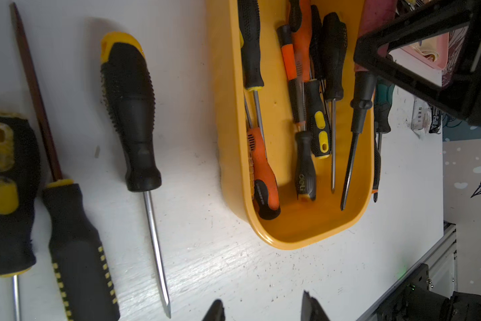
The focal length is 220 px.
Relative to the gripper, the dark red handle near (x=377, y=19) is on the right.
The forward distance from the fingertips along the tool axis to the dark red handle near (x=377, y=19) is 4 inches.
